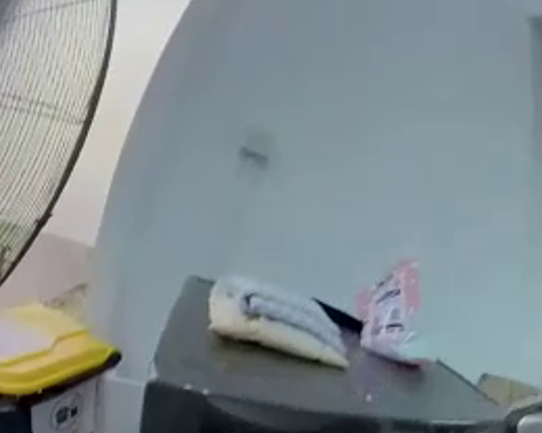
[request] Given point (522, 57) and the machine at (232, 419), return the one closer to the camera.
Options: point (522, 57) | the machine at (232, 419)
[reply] the machine at (232, 419)
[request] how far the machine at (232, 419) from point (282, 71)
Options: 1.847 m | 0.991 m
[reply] 0.991 m
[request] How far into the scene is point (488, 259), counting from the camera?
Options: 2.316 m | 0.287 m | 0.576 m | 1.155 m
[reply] 1.155 m
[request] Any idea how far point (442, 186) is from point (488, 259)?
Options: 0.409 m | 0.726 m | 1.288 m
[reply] 0.409 m
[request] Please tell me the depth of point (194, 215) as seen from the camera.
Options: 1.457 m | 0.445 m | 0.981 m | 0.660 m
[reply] 0.981 m
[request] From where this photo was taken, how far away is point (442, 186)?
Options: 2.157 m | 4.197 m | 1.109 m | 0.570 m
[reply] 1.109 m
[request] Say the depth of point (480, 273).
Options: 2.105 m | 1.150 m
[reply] 1.150 m
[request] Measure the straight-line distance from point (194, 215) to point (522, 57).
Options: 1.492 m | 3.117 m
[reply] 1.492 m
